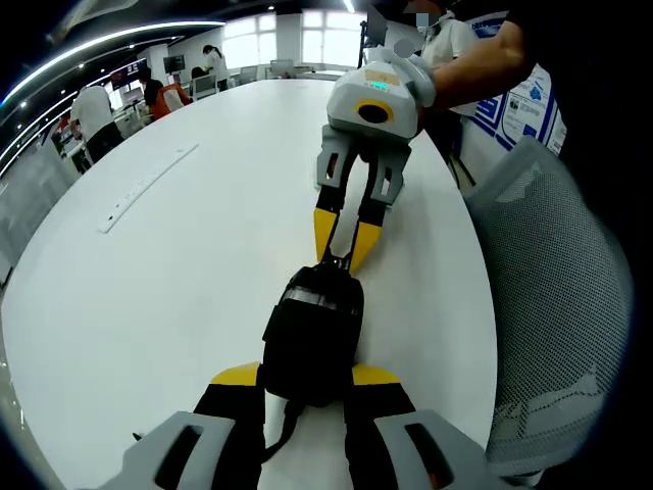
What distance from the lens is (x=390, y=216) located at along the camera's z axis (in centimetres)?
27.1

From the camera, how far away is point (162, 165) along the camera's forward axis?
361 millimetres

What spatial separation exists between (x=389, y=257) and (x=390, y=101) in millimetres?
161

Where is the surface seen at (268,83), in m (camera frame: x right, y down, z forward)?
(-0.312, -1.158, 1.059)

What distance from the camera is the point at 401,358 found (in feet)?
0.541

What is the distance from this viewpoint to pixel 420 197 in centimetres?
30.5

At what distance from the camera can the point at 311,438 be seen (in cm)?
12.5

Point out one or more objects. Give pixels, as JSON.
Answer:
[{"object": "mesh chair", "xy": [551, 306]}]

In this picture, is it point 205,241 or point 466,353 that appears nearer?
point 466,353

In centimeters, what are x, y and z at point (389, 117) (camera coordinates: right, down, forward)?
(5.4, -10.4, 12.9)

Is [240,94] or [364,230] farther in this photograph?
[240,94]

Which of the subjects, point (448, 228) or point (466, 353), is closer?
point (466, 353)

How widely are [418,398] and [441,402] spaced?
1.00 inches

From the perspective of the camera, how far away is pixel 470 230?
26.8 centimetres

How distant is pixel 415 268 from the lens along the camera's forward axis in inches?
8.76

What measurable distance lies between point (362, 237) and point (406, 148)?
0.335 feet

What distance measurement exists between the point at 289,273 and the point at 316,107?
645 millimetres

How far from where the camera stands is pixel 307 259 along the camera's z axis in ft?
0.735
